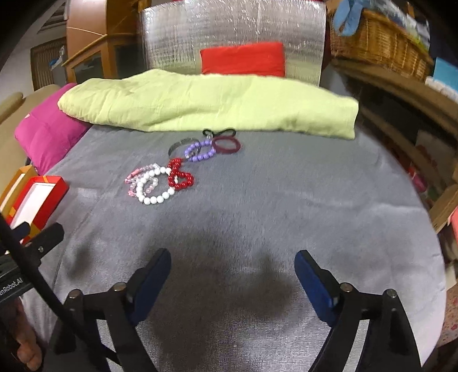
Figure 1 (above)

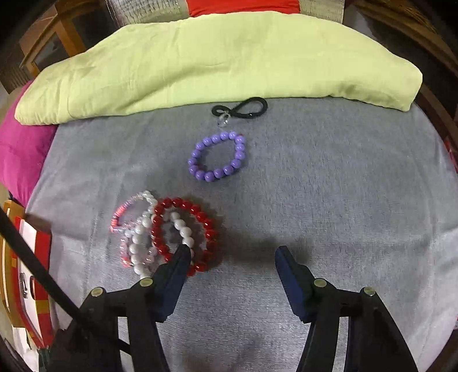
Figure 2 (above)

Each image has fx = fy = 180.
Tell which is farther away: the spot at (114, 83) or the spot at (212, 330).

The spot at (114, 83).

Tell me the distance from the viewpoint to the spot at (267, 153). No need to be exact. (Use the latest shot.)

Approximately 0.17 meters.

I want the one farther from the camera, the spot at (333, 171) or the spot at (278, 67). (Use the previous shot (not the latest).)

The spot at (278, 67).

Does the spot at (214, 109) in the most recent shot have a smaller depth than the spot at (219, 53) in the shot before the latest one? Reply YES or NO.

YES.

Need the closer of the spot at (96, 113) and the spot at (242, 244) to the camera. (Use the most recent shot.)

The spot at (242, 244).

